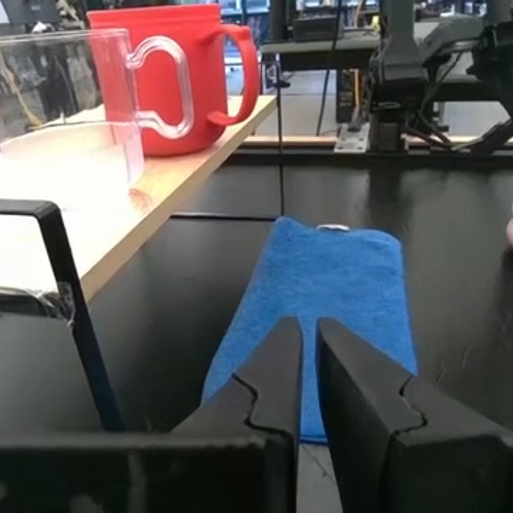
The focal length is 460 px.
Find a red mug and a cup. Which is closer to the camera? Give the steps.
Red mug: at (187, 23), depth ≈ 28.3 cm
Cup: at (49, 83), depth ≈ 18.2 cm
Depths: 18.2 < 28.3
Answer: cup
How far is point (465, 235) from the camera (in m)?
0.500
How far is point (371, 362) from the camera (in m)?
0.080
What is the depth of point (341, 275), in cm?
43.6
